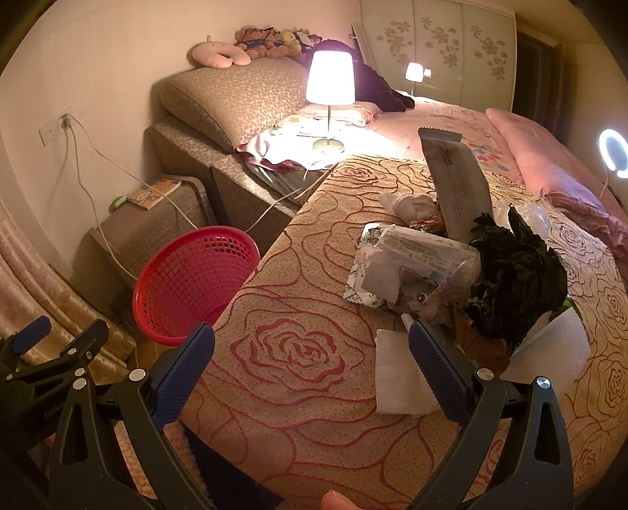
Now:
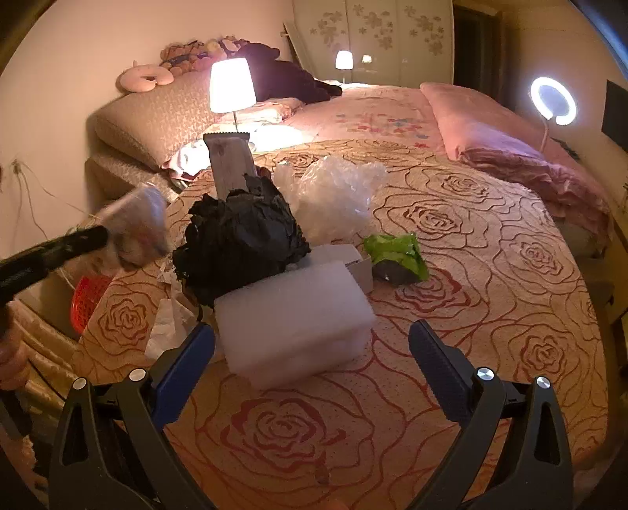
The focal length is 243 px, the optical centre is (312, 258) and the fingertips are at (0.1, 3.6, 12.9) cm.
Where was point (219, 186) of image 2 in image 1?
[449, 205]
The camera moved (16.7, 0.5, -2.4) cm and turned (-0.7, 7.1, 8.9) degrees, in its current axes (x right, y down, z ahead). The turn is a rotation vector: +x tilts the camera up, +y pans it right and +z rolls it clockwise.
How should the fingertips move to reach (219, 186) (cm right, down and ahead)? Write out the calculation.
Match in image 1: (449, 205)
Lens distortion: too large to triangulate
Estimated depth ≈ 20.2 cm
Right of the camera ≈ -8.4 cm
Down from the camera ≈ -6.6 cm
Offset = (right, down, depth) − fingertips = (-8.4, -6.6, 20.2) − (0.1, 3.6, 12.9) = (-8.5, -10.2, 7.3) cm
Is that point where the fingertips would close? no
